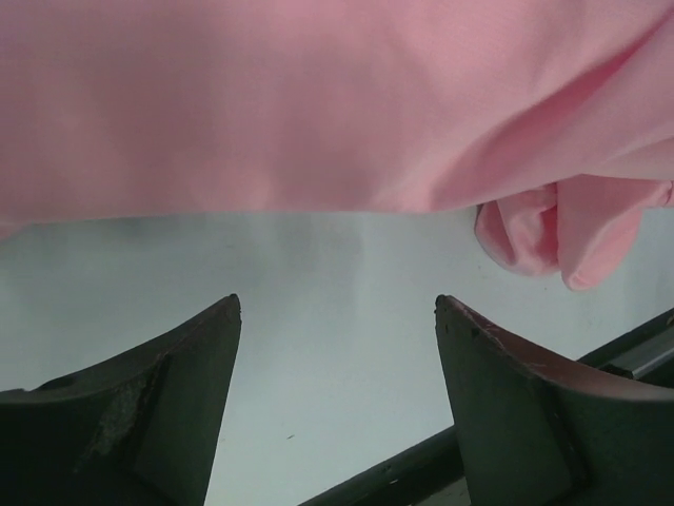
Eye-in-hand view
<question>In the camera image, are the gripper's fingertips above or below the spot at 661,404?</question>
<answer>above</answer>
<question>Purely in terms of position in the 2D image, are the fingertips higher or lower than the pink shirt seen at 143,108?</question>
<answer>lower</answer>
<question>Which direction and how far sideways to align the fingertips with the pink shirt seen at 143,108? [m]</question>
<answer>left: 0.070 m</answer>
